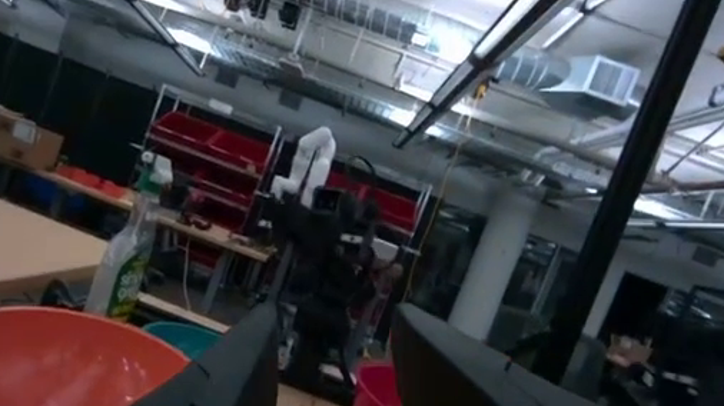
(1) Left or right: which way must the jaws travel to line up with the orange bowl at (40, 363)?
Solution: Left, no doubt.
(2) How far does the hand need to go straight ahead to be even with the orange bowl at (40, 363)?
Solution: Looks like 27 centimeters.
